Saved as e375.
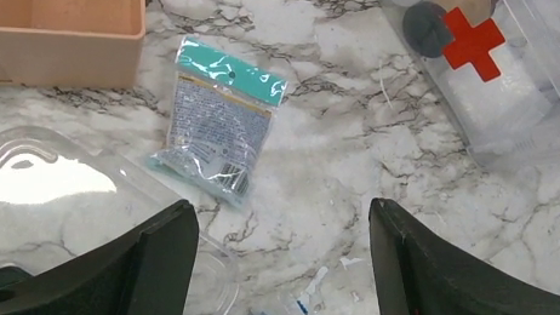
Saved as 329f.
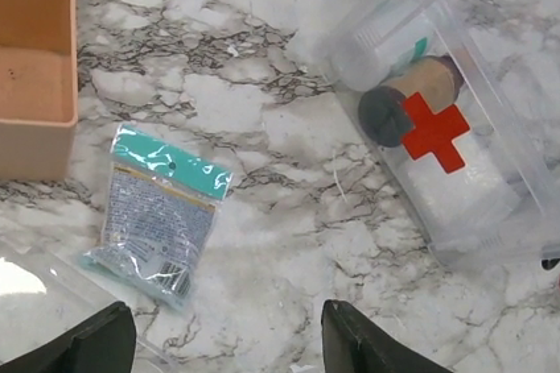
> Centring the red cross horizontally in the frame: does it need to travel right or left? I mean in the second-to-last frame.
left
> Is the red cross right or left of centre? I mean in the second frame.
right
